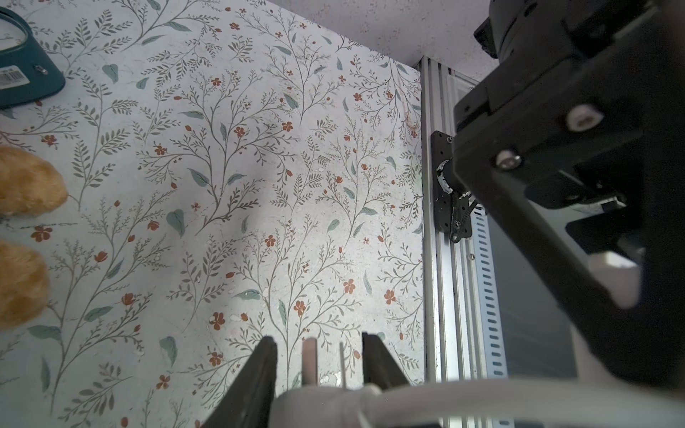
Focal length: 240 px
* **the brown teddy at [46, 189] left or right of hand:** Left
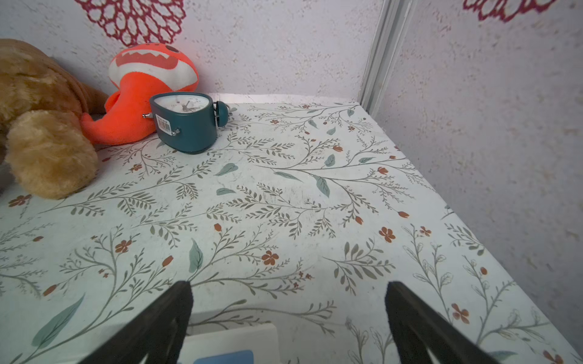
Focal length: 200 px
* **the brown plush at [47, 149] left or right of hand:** Left
